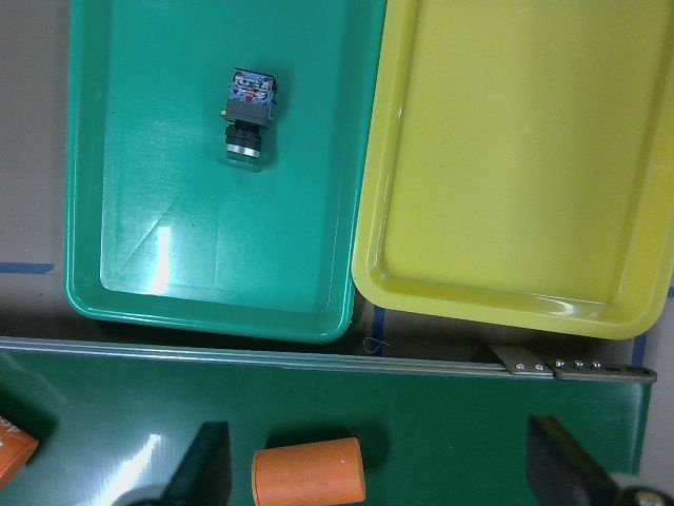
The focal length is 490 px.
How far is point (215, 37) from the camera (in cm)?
41.0
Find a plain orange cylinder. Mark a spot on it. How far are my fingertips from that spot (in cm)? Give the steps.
Where the fingertips would meet: pixel (375, 430), depth ≈ 16.0 cm
Plain orange cylinder: pixel (310, 470), depth ≈ 36.6 cm
Forward = object depth − fingertip depth = 36.6 − 16.0 = 20.6 cm
Right of the fingertips ≈ -3.3 cm
Down from the fingertips ≈ 10.4 cm
Distance = √(forward² + right² + down²) = √(20.6² + (-3.3)² + 10.4²) = 23.3 cm
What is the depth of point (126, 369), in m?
0.384
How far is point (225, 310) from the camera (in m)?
0.441
